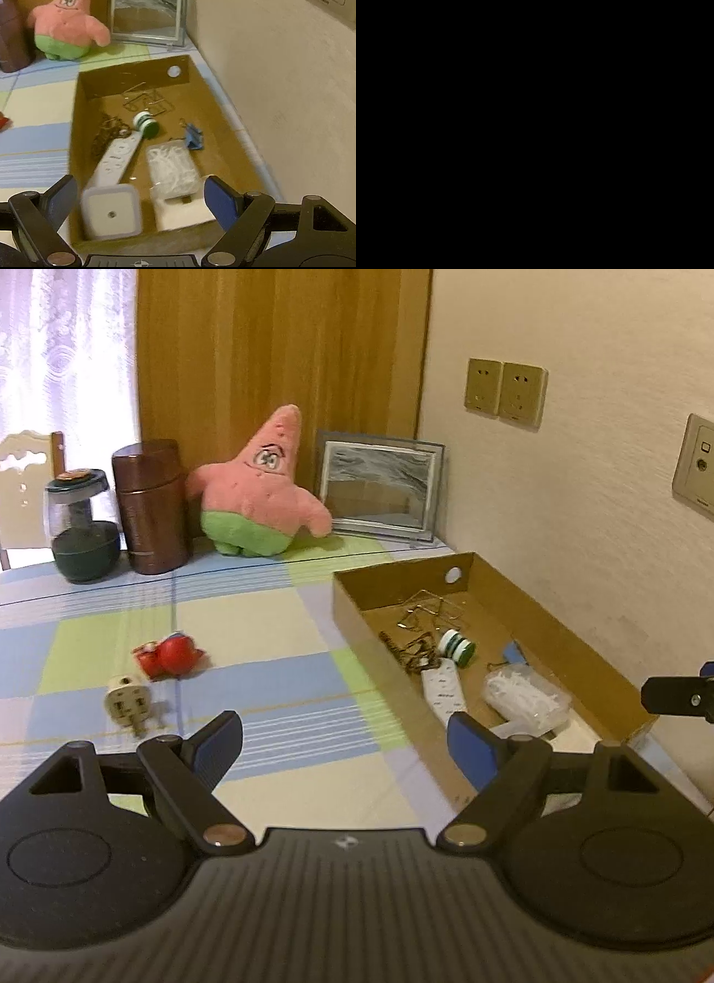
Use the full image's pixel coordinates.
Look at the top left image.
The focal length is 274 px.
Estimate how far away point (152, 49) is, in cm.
66.9
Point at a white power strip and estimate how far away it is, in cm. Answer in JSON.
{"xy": [116, 158], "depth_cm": 38.9}
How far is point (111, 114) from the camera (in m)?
0.49
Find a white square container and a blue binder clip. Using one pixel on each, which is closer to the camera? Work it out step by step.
White square container: pixel (111, 215), depth ≈ 29.3 cm
Blue binder clip: pixel (195, 138), depth ≈ 40.9 cm
Comparison: 29.3 < 40.9
Answer: white square container
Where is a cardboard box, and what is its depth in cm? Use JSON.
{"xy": [210, 113], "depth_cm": 42.8}
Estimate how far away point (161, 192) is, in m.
0.33
